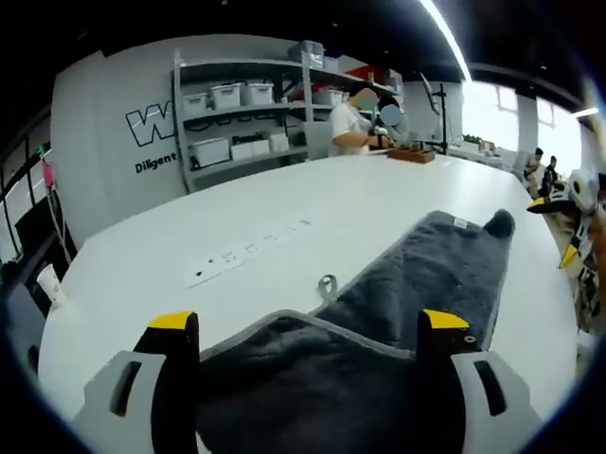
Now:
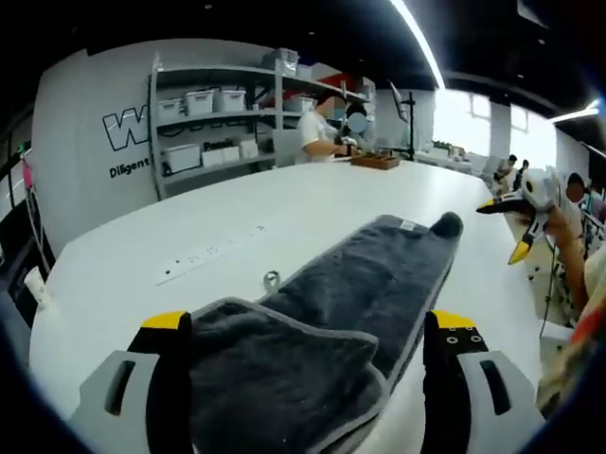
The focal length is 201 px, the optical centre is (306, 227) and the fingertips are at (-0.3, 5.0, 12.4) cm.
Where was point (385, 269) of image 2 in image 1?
[448, 271]
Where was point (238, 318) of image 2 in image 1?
[294, 337]
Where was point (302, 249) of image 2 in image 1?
[356, 248]
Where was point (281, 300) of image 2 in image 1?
[341, 310]
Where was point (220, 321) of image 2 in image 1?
[272, 342]
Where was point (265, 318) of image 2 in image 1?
[326, 335]
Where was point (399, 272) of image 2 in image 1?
[463, 276]
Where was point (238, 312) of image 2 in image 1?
[292, 328]
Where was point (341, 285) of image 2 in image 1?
[407, 291]
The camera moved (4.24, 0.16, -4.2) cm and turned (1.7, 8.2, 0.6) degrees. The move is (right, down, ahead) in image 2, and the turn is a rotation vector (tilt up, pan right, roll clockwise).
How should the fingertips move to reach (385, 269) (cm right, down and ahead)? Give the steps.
In image 1: (448, 271)
Lens distortion: too large to triangulate
Depth by eye ≈ 29.3 cm
Right of the camera ≈ 12.3 cm
Down from the camera ≈ 6.6 cm
From the fingertips = (right, down, depth) - fingertips = (12.3, 6.6, 29.3) - (-0.3, 5.0, 12.4) = (12.6, 1.6, 16.9) cm
Would closing now pinch that exact spot? no
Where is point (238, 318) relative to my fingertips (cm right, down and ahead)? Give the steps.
In image 1: (294, 337)
Lens distortion: noticeable, but triangulation still works here
Corrected for the turn = (294, 337) rotated by (-1.7, -8.2, -0.6) degrees = (265, 347)
Shift in y = 347 - 318 = 29 px
Pixels from centre = 347 - 227 = 120 px
Depth = (focal length · move down - pixels from centre · move ahead) / shift = (201 · 0.16 - 120 · (-4.2)) / 29 = (32.16 - (-504)) / 29 = 536.16 / 29 = 18.5 cm
Right of the camera ≈ -7.1 cm
Down from the camera ≈ 9.5 cm
From the fingertips = (right, down, depth) - fingertips = (-7.1, 9.5, 18.5) - (-0.3, 5.0, 12.4) = (-6.8, 4.5, 6.1) cm
Would closing now pinch that exact spot? no
